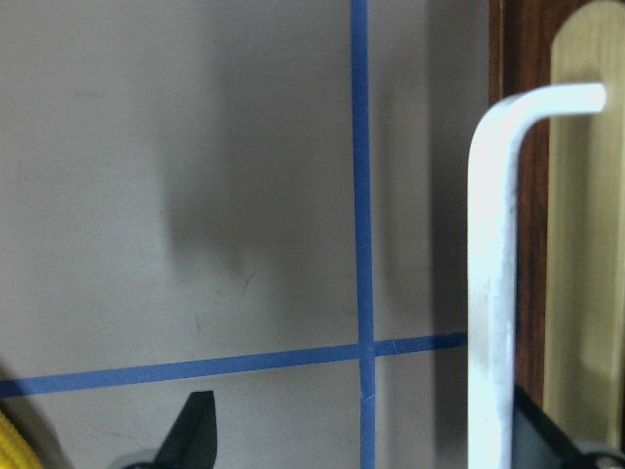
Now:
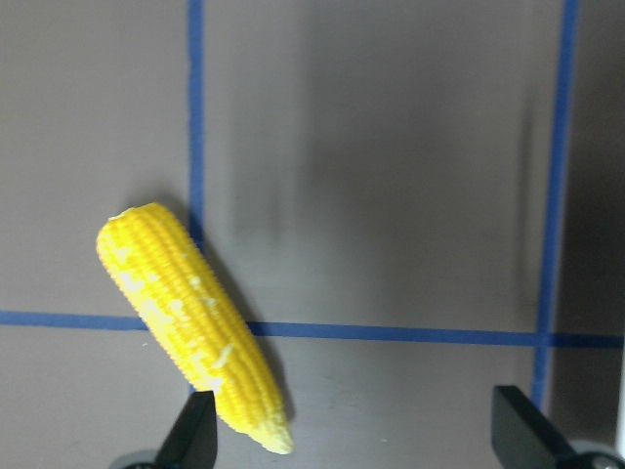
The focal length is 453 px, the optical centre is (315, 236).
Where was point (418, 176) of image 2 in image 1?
[194, 177]
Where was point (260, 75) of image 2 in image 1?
out of view
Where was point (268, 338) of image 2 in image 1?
[29, 397]
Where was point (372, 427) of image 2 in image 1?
out of view
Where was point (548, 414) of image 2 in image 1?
[382, 432]
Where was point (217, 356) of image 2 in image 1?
out of view
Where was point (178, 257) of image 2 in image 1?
out of view
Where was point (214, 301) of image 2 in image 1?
out of view
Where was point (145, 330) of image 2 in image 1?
out of view
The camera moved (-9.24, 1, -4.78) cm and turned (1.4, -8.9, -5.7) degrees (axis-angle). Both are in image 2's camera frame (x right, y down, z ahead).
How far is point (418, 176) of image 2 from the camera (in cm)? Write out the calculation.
Same point in image 1: (194, 177)
Lens distortion: small
With the camera's turn undone = (194, 177) rotated by (-1.4, 8.9, 5.7) degrees = (273, 182)
Disparity in x = 273 - 418 = -145 px
Pixels from centre = 273 - 315 = -42 px
Depth = (focal length × move right - pixels from centre × move ahead) / disparity = (453 × (-9.24) - (-42) × (-4.78)) / (-145) = (-4185.72 - 200.76) / (-145) = -4386.48 / (-145) = 30.3 cm
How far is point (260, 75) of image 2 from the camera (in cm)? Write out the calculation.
Same point in image 1: out of view, so can't triangulate
Depth by eye ≈ 29.1 cm
